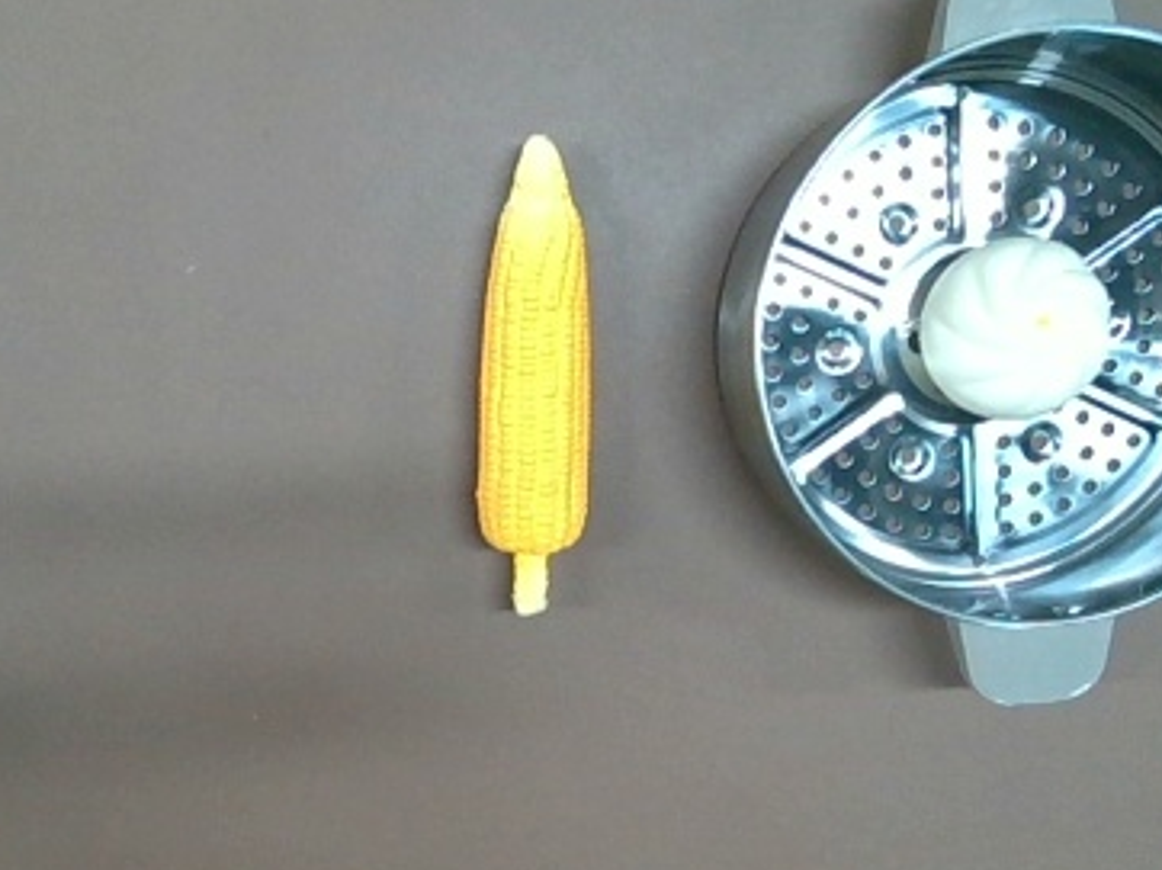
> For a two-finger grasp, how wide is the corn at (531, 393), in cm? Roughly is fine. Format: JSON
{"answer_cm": 5}
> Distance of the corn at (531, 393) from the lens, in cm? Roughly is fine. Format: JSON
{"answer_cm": 53}
